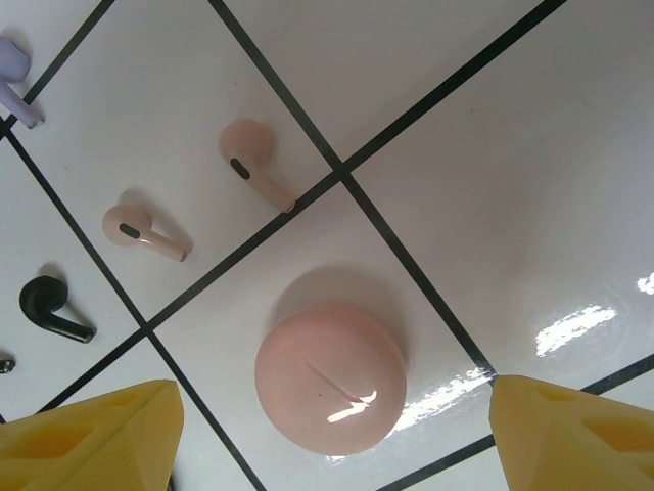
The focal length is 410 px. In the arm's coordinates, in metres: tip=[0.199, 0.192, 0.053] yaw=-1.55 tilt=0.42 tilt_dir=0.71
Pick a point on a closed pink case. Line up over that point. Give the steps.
Closed pink case: at (330, 376)
Where the gripper would land: (370, 333)
Offset right in the image ~ -0.013 m
Offset up in the image ~ -0.017 m
Image right, in the arm's axes = (cos(yaw), sin(yaw)) = (cos(-1.55), sin(-1.55)) = (0.021, -1.000)
Image up, in the arm's axes = (-sin(yaw), cos(yaw)) = (1.000, 0.021)
Move = offset right * image right + offset up * image up = -0.013 * (0.021, -1.000) + (-0.017) * (1.000, 0.021) = (-0.017, 0.013) m
Target = tip + move = (0.199, 0.192) + (-0.017, 0.013) = (0.182, 0.205) m
Distance to move = sqrt((-0.017)**2 + 0.013**2) = 0.021 m
Lined up already (within 0.02 m)? 0.021 >= 0.02, so no
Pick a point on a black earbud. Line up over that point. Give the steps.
Black earbud: at (50, 304)
Where the gripper would land: (370, 333)
Offset right in the image ~ -0.128 m
Offset up in the image ~ 0.005 m
Image right, in the arm's axes = (cos(yaw), sin(yaw)) = (cos(-1.55), sin(-1.55)) = (0.021, -1.000)
Image up, in the arm's axes = (-sin(yaw), cos(yaw)) = (1.000, 0.021)
Move = offset right * image right + offset up * image up = -0.128 * (0.021, -1.000) + 0.005 * (1.000, 0.021) = (0.002, 0.128) m
Target = tip + move = (0.199, 0.192) + (0.002, 0.128) = (0.201, 0.320) m
Distance to move = sqrt(0.002**2 + 0.128**2) = 0.128 m
Lined up already (within 0.02 m)? 0.128 >= 0.02, so no
